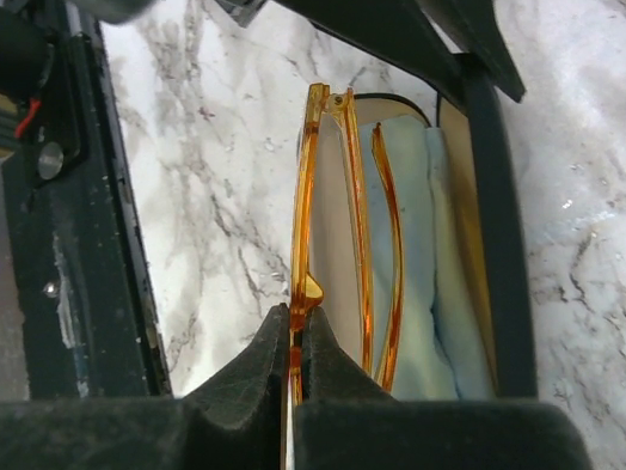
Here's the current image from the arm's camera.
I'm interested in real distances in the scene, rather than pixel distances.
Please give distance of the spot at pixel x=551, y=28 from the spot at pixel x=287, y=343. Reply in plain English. It comes to 7.5 inches.
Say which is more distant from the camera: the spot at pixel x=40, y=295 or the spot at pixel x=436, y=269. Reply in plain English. I think the spot at pixel x=40, y=295.
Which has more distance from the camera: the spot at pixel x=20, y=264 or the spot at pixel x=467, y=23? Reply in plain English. The spot at pixel x=20, y=264, it's more distant.
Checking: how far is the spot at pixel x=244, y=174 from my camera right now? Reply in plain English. I'd estimate 11.2 inches.
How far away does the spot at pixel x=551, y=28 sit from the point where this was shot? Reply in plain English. Estimated at 8.2 inches.
